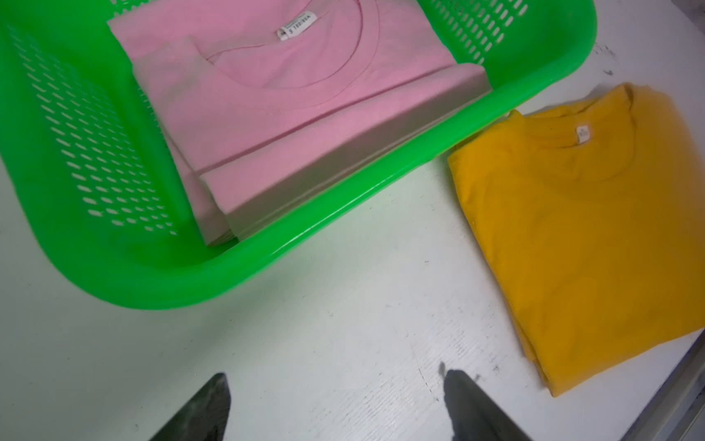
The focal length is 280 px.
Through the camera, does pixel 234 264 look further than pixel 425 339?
No

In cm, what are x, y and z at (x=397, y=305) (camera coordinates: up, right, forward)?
(-6.7, 3.8, 23.4)

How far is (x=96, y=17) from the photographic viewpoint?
20.3cm

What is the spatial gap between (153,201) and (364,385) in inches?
8.13

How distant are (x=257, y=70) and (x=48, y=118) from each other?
14.1 cm

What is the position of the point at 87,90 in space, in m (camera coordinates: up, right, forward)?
(0.089, -0.195, 0.198)

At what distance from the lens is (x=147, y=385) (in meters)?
0.193

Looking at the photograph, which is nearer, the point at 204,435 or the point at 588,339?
the point at 204,435

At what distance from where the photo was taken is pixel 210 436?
0.078m

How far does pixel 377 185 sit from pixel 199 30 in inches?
8.43

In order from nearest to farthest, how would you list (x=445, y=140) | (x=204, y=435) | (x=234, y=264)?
(x=204, y=435) < (x=234, y=264) < (x=445, y=140)

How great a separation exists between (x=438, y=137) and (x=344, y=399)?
18.9 cm

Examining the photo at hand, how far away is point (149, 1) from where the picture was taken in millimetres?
221

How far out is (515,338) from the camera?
24.3 cm

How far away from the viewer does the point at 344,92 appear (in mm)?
243

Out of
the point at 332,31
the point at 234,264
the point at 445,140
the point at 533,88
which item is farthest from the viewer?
the point at 332,31

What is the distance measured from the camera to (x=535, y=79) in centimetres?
19.3

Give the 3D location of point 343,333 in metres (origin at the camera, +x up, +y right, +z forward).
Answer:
(-0.086, -0.008, 0.222)

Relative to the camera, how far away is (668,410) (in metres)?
0.251

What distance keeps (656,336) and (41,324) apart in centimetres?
49.7

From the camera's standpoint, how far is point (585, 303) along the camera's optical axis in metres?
0.249

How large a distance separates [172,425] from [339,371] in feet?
0.538

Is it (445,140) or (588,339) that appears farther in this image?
(588,339)
